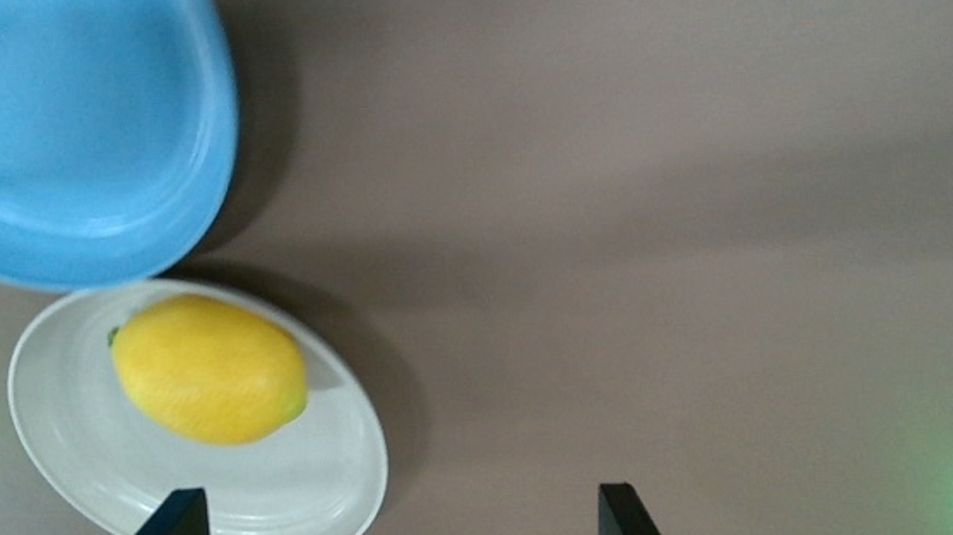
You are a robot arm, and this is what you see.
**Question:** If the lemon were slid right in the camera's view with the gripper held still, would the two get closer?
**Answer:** yes

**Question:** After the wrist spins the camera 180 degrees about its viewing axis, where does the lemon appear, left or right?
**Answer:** right

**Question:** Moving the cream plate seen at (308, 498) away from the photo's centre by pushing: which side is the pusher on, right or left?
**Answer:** right

